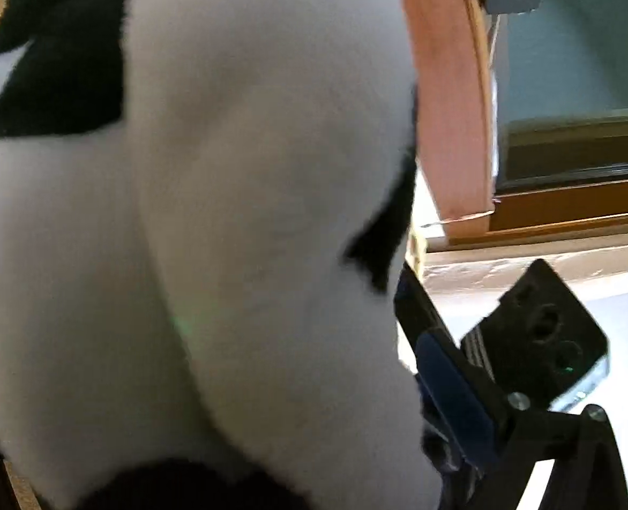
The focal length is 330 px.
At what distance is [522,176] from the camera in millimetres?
716

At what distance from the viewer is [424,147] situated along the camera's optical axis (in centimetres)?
42.1

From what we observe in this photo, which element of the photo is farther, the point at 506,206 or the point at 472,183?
the point at 506,206

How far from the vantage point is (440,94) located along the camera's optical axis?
0.304 metres

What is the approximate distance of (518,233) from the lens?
2.519ft

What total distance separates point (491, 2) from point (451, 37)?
0.060 meters

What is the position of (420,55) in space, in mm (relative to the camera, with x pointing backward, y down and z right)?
(-254, -181, 105)

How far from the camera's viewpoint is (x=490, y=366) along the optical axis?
0.160 m

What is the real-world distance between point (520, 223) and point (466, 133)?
1.702 ft

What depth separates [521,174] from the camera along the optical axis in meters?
0.717

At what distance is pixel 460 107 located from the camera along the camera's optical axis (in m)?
0.322

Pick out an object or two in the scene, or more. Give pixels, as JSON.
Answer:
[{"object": "fleece", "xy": [190, 214]}]

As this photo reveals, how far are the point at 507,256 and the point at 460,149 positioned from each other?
528mm

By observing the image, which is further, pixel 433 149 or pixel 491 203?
pixel 491 203

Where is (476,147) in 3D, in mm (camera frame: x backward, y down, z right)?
(-398, -144, 228)

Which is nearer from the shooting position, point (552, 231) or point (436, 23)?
point (436, 23)

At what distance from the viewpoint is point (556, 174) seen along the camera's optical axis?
0.673 meters

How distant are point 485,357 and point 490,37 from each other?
290 mm
